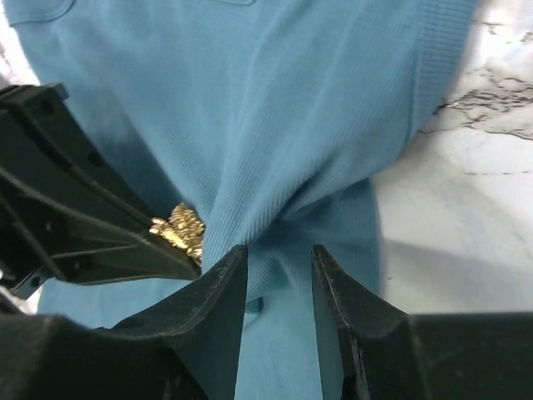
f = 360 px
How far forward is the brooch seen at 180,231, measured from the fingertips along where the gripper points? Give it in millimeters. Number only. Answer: 28
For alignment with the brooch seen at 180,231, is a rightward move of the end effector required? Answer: no
